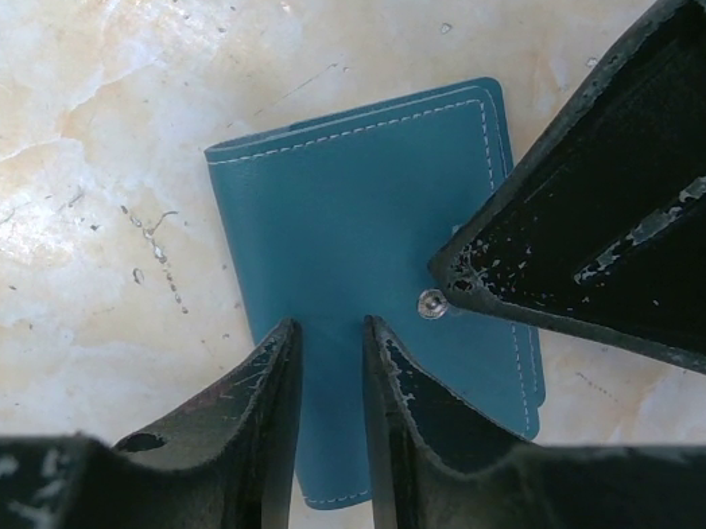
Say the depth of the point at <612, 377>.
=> Roughly 0.20 m.
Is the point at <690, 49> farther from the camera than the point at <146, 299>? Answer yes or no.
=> No.
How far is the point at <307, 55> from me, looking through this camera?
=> Roughly 0.15 m.
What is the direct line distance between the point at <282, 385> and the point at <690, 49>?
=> Roughly 0.09 m.
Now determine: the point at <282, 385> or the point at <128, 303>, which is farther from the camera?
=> The point at <128, 303>.
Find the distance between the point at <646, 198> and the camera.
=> Roughly 0.10 m.
